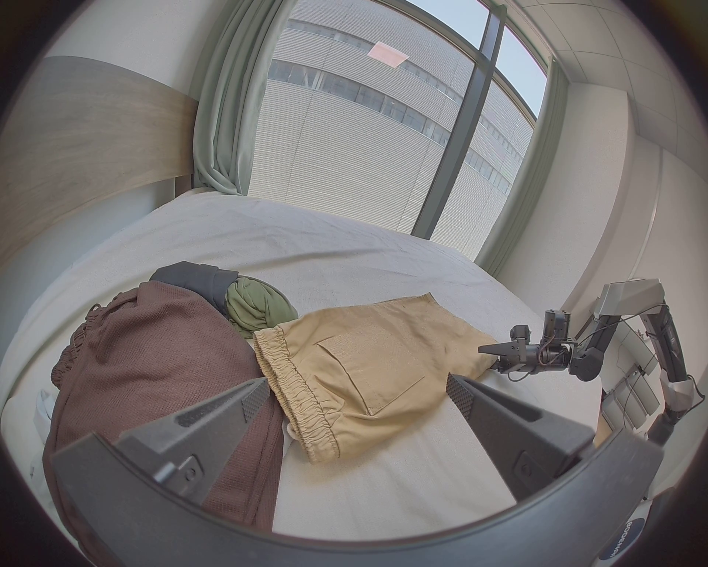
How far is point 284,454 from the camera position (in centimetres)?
14.7

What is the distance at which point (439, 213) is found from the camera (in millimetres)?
1375

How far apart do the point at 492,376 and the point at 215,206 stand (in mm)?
1054

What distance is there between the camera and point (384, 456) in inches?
6.80

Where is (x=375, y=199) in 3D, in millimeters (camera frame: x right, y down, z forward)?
(155, -600, 1285)

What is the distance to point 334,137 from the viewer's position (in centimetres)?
97.8

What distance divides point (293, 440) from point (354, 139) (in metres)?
1.367

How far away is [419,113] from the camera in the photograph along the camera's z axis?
3.311 ft

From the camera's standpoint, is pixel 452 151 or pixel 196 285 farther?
pixel 452 151

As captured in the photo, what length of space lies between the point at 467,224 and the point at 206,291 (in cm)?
188.9

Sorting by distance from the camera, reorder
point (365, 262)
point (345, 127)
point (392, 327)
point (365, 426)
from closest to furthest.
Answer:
point (365, 426), point (392, 327), point (365, 262), point (345, 127)

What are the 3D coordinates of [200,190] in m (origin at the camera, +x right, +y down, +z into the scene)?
(-0.770, -0.468, 0.739)

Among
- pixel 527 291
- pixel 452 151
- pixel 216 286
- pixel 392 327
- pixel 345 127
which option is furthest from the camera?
pixel 527 291

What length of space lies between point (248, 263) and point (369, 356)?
324mm

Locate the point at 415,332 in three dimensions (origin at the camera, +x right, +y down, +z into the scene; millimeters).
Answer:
(116, 91, 345)

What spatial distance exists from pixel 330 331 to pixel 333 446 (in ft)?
0.520

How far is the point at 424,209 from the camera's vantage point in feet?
4.688

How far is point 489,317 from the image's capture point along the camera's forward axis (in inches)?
22.62

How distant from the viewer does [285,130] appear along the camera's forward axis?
0.870 metres

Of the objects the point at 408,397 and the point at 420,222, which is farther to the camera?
the point at 420,222

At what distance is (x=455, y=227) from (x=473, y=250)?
39.3cm

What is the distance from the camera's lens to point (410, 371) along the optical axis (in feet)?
0.827

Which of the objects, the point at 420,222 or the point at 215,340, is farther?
the point at 420,222
